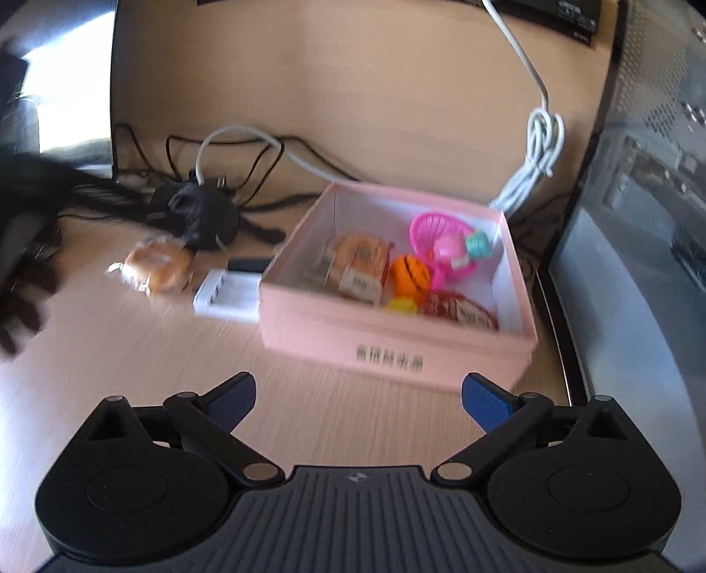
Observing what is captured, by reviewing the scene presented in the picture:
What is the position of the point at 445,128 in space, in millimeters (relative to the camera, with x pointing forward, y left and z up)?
(324, -104, 198)

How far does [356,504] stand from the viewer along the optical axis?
4.9 centimetres

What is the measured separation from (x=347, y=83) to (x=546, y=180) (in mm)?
253

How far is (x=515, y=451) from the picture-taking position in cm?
6.5

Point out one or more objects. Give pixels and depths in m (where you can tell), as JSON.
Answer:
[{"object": "orange ball", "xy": [410, 273], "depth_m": 0.295}, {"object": "computer case", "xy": [639, 220]}, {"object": "bundled white cable", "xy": [538, 149]}, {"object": "pink toy basket", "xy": [431, 236], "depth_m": 0.315}, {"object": "white battery charger", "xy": [230, 292], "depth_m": 0.279}, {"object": "wrapped bun", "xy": [157, 264], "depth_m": 0.267}]

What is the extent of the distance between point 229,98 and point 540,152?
38.0 cm

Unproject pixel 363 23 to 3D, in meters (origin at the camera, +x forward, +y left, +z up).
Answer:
(0.262, -0.011, 0.304)

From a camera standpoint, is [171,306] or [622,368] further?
[171,306]

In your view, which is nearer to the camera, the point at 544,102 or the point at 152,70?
the point at 544,102

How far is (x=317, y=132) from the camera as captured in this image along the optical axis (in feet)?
1.195

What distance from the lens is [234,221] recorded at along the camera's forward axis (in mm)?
327

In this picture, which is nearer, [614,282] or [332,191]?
[614,282]

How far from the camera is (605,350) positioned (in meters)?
0.193

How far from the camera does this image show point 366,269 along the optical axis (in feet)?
0.934

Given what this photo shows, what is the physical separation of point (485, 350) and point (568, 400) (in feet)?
0.388

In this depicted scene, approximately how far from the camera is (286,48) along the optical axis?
297mm

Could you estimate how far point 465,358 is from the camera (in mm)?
207

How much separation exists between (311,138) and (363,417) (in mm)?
327
